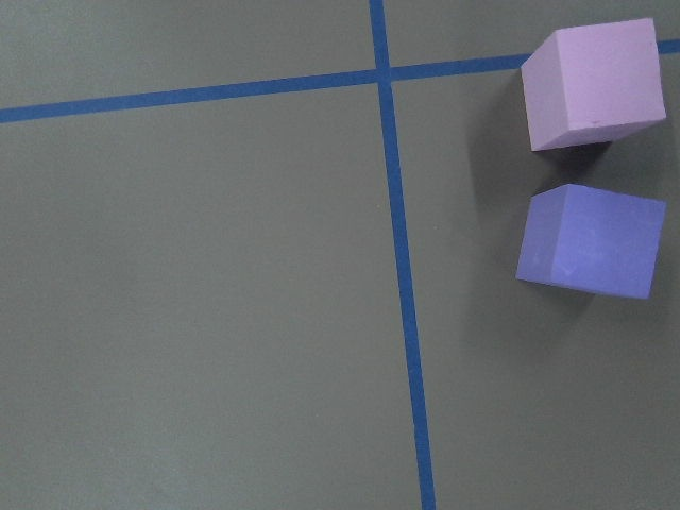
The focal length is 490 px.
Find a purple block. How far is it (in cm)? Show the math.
Pixel: (591, 239)
Endpoints: (582, 289), (600, 189)
Size in pixels = sqrt((600 - 582)**2 + (289 - 189)**2) = 102 px
True size ~ 6.2 cm
Depth = focal length * true size / size in pixels = 490 * 6.2 / 102 = 29.8 cm
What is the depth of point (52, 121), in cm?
36.1
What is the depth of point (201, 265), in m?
0.361
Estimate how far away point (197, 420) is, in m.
0.362
